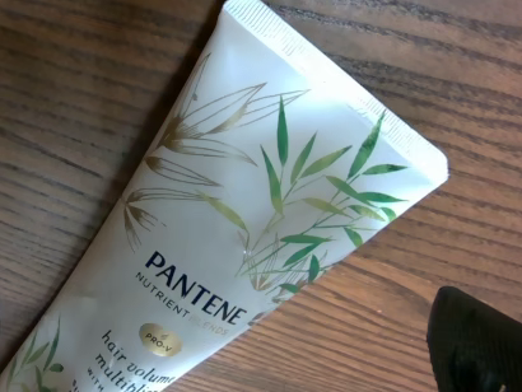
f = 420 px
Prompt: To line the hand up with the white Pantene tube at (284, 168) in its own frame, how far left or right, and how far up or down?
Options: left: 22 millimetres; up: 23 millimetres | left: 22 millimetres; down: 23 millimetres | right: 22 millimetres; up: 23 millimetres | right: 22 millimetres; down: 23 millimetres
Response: right: 22 millimetres; up: 23 millimetres

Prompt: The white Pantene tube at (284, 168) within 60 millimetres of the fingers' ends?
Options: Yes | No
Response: Yes

